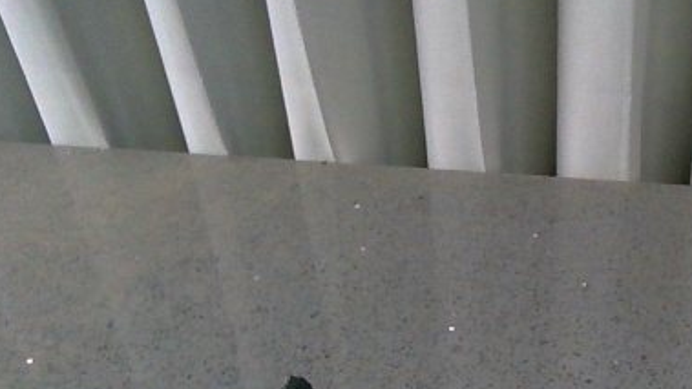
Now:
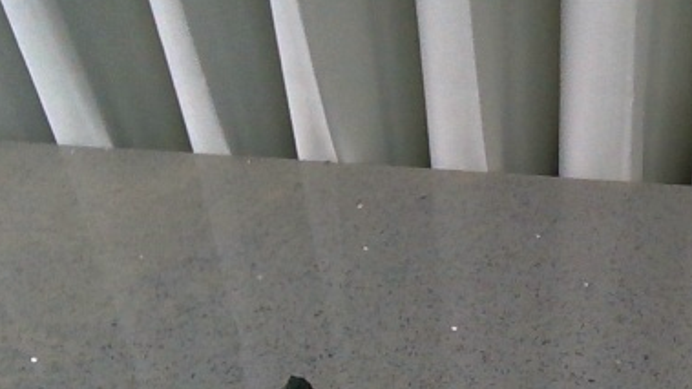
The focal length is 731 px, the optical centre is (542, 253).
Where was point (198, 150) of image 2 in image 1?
[194, 151]
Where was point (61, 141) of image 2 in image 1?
[56, 142]
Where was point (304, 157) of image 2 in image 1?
[301, 158]
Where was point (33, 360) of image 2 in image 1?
[29, 361]
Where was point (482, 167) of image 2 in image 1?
[480, 167]
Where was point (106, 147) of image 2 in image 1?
[102, 147]
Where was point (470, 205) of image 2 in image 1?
[467, 205]
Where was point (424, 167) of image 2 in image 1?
[421, 167]
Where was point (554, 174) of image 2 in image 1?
[551, 174]
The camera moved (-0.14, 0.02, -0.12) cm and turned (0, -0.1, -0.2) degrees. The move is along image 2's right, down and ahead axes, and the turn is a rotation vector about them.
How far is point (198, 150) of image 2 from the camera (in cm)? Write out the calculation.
Match in image 1: (194, 151)
Lens distortion: small
Without the rotation = (194, 151) rotated by (0, 0.1, 0.2) degrees = (196, 150)
Shift in x = 196 - 198 = -2 px, too small to triangulate
Estimated depth ≈ 75.0 cm
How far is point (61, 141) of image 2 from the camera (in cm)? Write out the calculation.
Match in image 1: (56, 142)
Lens distortion: too large to triangulate
Estimated depth ≈ 75.5 cm
